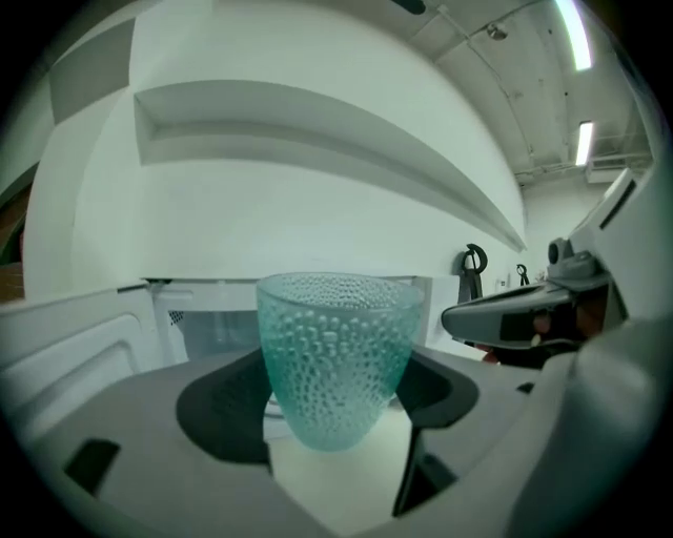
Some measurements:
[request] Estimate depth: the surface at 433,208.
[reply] 28.0in
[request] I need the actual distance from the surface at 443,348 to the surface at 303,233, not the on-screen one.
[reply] 17.1in
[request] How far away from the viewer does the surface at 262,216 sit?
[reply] 15.7in
